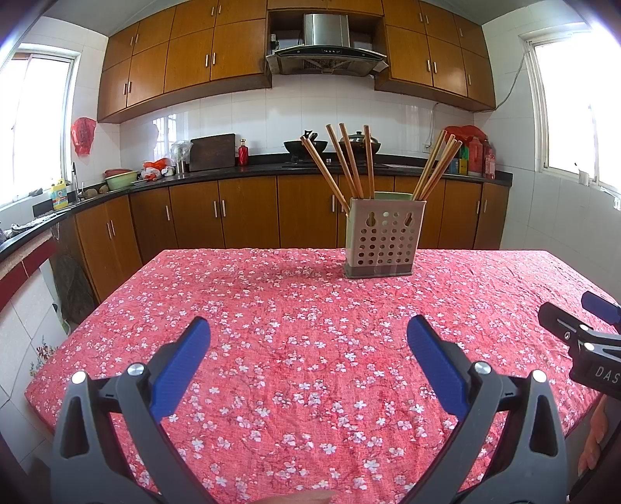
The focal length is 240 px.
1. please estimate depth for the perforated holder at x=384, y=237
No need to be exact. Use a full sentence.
The camera sees the perforated holder at x=384, y=237 at a depth of 0.4 meters.
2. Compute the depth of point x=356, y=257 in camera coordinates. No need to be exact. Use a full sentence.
The distance between the lens and point x=356, y=257 is 0.4 meters.
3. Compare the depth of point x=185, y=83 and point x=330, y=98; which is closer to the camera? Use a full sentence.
Comparing point x=185, y=83 and point x=330, y=98, the smaller distance from the camera belongs to point x=185, y=83.
